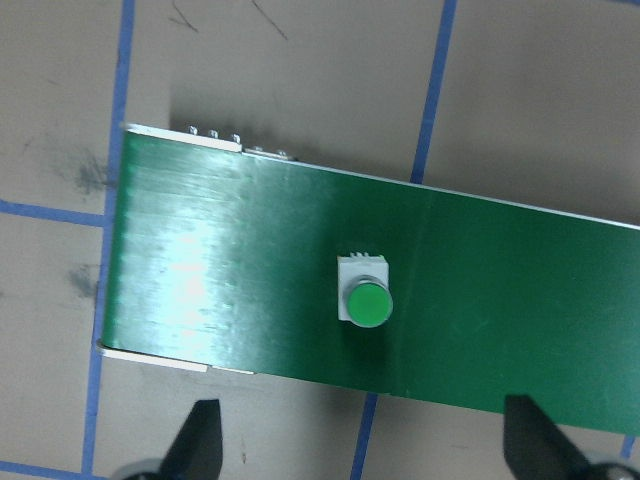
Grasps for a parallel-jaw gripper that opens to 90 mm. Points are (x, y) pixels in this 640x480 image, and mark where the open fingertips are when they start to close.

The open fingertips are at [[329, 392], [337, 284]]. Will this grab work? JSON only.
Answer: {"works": false, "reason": "finger_hits_object"}

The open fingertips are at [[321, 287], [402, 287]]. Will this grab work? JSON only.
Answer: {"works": true}

